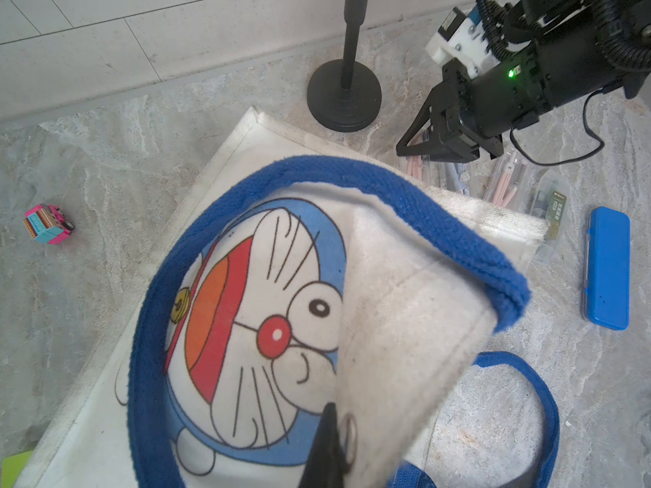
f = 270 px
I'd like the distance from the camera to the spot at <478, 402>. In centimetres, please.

Estimated at 31.1 centimetres.

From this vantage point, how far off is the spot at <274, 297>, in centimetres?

The camera is 13.6 centimetres from the spot at <274, 297>.

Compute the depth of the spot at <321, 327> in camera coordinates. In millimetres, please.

125 millimetres.

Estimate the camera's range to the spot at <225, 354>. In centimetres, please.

Looks like 13.0 centimetres.

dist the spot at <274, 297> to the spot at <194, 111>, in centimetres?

My estimate is 37.7 centimetres.

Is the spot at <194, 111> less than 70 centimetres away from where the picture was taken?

yes

